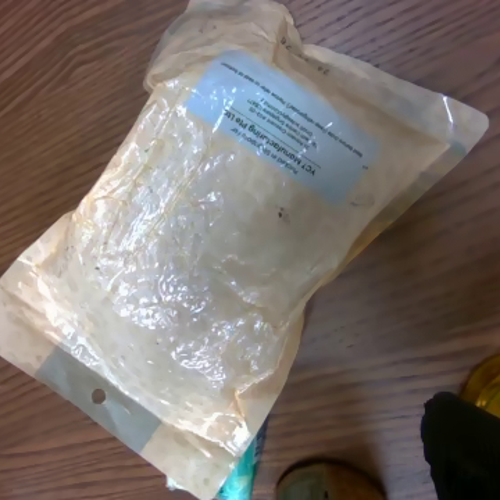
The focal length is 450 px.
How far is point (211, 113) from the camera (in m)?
0.183
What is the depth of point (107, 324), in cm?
21.8
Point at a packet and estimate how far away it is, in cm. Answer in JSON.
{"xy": [288, 146], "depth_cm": 18.7}
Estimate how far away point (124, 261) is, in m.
0.203
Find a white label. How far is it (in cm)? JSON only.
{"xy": [257, 106], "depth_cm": 18.3}
